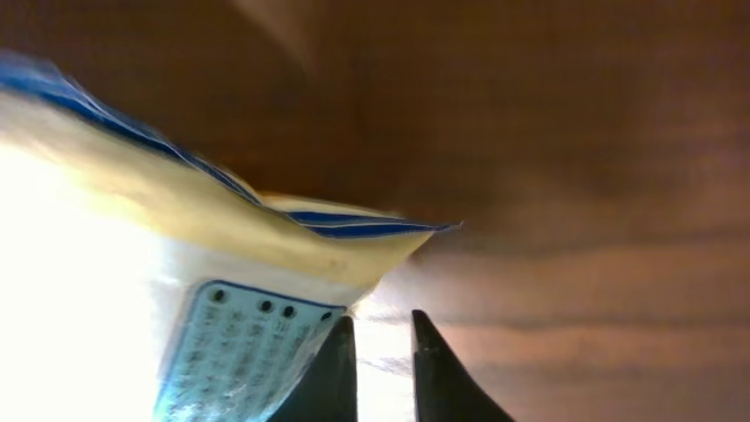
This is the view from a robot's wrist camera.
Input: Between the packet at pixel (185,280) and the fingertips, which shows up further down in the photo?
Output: The fingertips are further down in the photo.
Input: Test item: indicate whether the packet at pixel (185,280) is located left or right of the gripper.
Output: The answer is left.
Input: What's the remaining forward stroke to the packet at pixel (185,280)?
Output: Around 1.8 centimetres to go.
